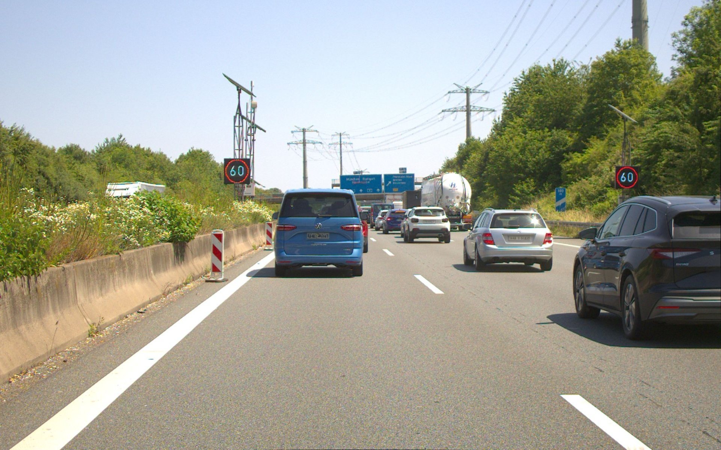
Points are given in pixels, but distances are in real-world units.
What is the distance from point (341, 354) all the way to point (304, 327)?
8.86 ft

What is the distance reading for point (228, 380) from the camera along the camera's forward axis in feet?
36.5

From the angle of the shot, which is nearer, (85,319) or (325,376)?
(325,376)

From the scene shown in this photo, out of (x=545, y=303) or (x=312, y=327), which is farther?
(x=545, y=303)

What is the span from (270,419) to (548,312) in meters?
9.69

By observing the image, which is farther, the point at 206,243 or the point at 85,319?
the point at 206,243

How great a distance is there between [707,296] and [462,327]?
11.7ft

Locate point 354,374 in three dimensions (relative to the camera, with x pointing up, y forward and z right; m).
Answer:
(-1.37, 11.55, -0.03)

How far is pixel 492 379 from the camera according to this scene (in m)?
11.2

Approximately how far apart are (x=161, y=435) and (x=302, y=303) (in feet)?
36.4

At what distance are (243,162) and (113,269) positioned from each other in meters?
39.4

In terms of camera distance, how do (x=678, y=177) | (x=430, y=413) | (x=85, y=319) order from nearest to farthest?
(x=430, y=413) < (x=85, y=319) < (x=678, y=177)

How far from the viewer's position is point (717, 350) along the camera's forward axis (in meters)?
13.4

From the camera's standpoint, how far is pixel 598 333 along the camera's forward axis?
15.2 m

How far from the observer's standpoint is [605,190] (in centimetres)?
7693

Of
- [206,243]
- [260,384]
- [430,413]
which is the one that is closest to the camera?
[430,413]

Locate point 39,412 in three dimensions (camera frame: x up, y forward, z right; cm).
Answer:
(-137, 923, -228)

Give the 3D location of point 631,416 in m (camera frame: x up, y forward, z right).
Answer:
(-1.39, 9.19, 1.95)

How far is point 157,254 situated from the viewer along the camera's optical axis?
20229 mm

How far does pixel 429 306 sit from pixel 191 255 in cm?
752

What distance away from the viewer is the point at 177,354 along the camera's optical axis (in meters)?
12.9

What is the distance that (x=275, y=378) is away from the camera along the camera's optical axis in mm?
11111

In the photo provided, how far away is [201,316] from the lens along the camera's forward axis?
17.2 metres
